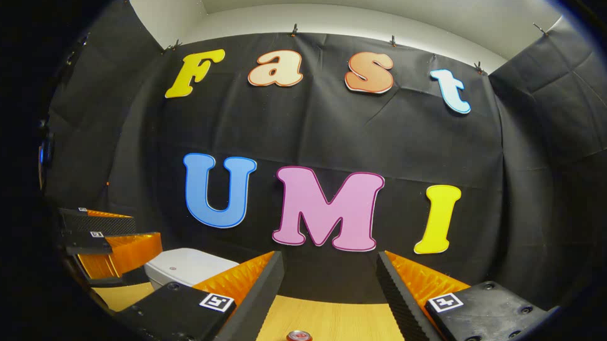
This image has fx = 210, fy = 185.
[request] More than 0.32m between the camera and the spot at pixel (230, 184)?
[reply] Yep.
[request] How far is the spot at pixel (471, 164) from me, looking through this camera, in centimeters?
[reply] 58.8cm.
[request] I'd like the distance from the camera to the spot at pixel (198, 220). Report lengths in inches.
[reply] 27.7in.
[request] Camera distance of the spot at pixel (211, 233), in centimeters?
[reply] 70.0cm.
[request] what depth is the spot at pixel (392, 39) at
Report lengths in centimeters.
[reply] 76.0cm.
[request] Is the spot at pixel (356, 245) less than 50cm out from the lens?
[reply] Nope.
